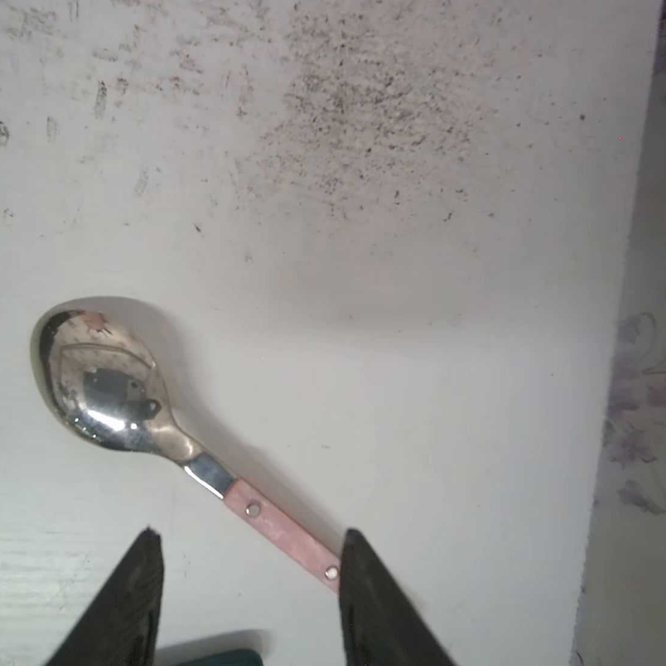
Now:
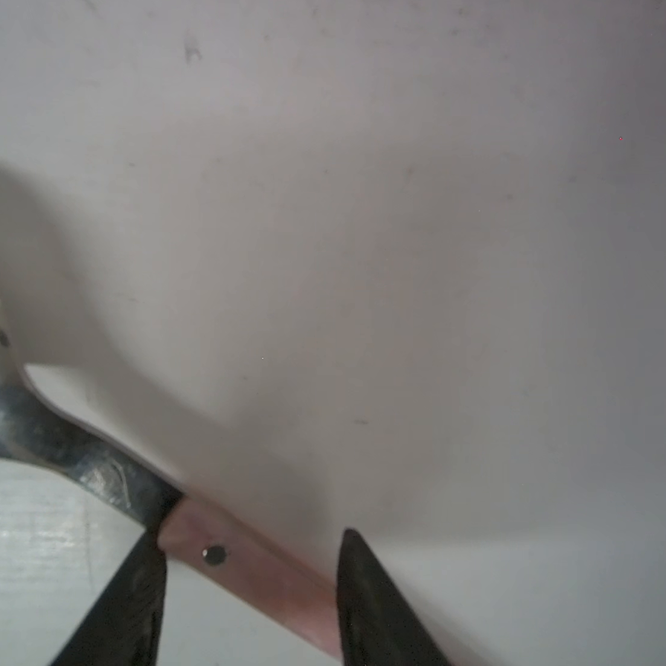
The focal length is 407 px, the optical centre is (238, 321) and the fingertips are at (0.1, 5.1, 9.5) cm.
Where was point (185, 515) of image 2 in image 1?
[238, 489]
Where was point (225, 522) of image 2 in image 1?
[258, 494]
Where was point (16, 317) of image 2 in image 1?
[161, 378]
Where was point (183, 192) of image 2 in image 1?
[241, 323]
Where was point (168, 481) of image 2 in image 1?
[229, 471]
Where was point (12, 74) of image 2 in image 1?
[163, 264]
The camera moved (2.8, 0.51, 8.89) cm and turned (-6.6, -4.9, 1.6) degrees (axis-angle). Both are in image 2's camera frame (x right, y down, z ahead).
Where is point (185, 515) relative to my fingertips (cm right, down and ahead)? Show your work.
In image 1: (238, 489)
Lens distortion: small
With the camera's turn undone = (238, 489) rotated by (6.6, 4.9, -1.6) degrees = (276, 436)
Shift in x = 276 - 185 = 91 px
Pixels from centre = 276 - 238 = 38 px
Depth = (focal length · move right - pixels from centre · move ahead) / shift = (407 · 2.8 - 38 · 8.89) / 91 = (1139.6 - 337.82) / 91 = 801.78 / 91 = 8.8 cm
Right of the camera ≈ -1.2 cm
Down from the camera ≈ 3.9 cm
From the fingertips = (right, down, depth) - fingertips = (-1.2, 3.9, 8.8) - (0.1, 5.1, 9.5) = (-1.3, -1.2, -0.7) cm
Between the fingers? maybe
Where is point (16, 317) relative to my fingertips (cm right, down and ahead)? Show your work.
In image 1: (161, 378)
Lens distortion: small
With the camera's turn undone = (161, 378) rotated by (6.6, 4.9, -1.6) degrees = (198, 332)
Shift in x = 198 - 16 = 182 px
Pixels from centre = 198 - 238 = -40 px
Depth = (focal length · move right - pixels from centre · move ahead) / shift = (407 · 2.8 - (-40) · 8.89) / 182 = (1139.6 - (-355.6)) / 182 = 1495.2 / 182 = 8.2 cm
Right of the camera = (x - centre x) · depth / focal length = (16 - 238) · 8.2 / 407 = -4.5 cm
Down from the camera = (y - centre y) · depth / focal length = (317 - 321) · 8.2 / 407 = -0.1 cm
From the fingertips = (right, down, depth) - fingertips = (-4.5, -0.1, 8.2) - (0.1, 5.1, 9.5) = (-4.6, -5.2, -1.3) cm
Between the fingers? no
